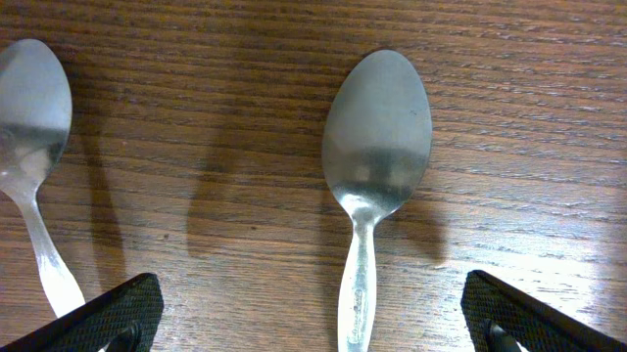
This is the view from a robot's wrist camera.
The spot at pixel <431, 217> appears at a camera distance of 0.100 m.
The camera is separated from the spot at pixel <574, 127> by 0.091 m.
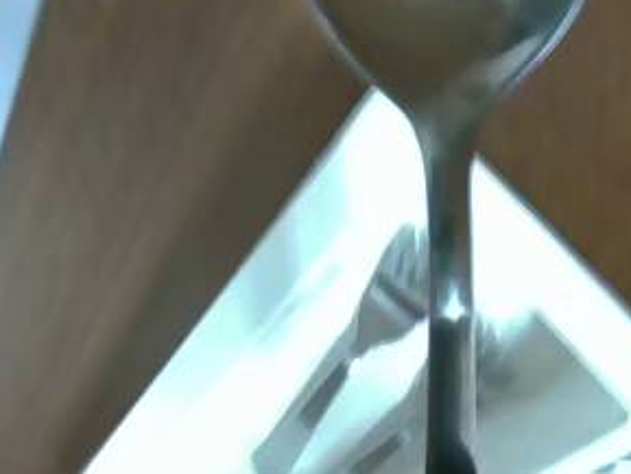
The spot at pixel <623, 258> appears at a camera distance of 0.222 m.
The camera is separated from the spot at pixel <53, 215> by 0.391 m.
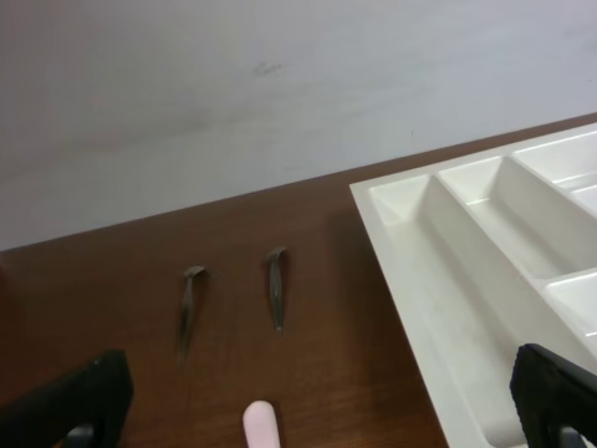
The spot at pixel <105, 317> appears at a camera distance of 0.446 m.
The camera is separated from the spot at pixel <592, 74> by 0.556 m.
